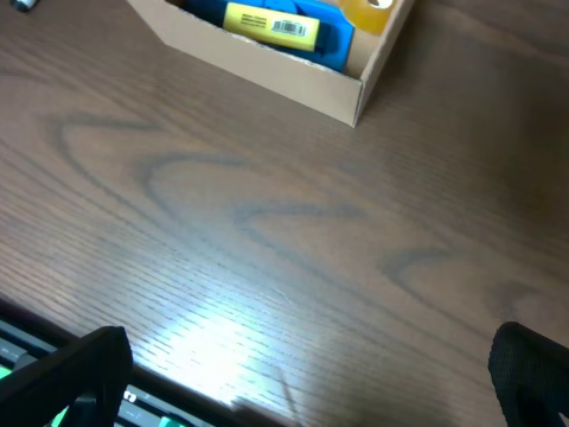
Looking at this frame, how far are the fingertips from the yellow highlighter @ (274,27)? ~277mm.
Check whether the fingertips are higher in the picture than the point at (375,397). Yes.
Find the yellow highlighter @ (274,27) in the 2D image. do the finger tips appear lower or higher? Lower.
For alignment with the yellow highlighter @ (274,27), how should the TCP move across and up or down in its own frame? Left by 27mm, up by 78mm.
